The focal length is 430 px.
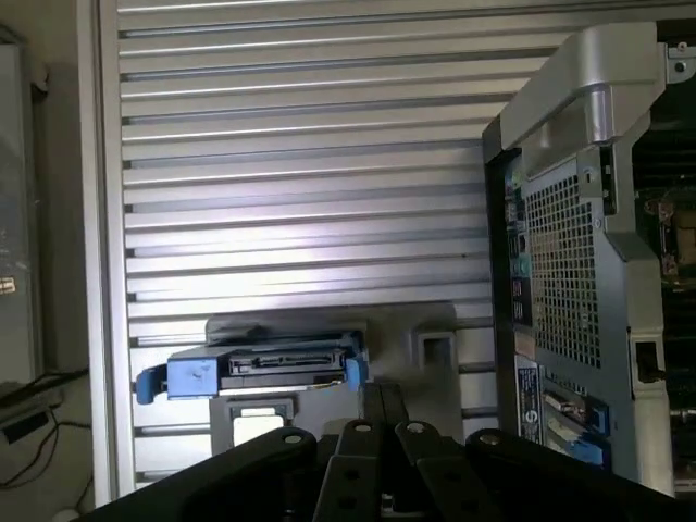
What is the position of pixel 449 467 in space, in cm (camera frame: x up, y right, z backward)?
(-4.1, 2.1, -8.7)

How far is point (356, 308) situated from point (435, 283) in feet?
0.24

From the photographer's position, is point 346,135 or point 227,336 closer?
point 227,336

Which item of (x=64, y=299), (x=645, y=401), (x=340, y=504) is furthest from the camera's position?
(x=64, y=299)

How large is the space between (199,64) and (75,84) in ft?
3.68

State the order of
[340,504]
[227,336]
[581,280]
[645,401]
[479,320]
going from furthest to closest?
1. [479,320]
2. [227,336]
3. [581,280]
4. [645,401]
5. [340,504]

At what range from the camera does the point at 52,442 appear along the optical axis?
1201mm

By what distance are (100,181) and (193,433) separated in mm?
241

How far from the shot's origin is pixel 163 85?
38.5 cm

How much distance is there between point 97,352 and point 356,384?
27.9 cm

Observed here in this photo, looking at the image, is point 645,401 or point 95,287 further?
point 95,287

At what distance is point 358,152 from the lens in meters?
0.38

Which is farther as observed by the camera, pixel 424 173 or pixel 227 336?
pixel 424 173

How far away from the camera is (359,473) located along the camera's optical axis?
85 mm

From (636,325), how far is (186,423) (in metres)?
0.34

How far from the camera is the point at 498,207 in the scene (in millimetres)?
354

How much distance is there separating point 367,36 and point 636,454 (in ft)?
1.20

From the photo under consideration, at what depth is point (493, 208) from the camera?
35.5 centimetres

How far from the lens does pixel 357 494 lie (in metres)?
0.08

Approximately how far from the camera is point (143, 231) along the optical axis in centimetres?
38.1

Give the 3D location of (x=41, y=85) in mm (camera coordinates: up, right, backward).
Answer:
(511, -864, -1197)

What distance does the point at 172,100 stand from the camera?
0.38m

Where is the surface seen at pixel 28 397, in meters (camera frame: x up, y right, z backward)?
(-0.344, -0.832, -1.105)
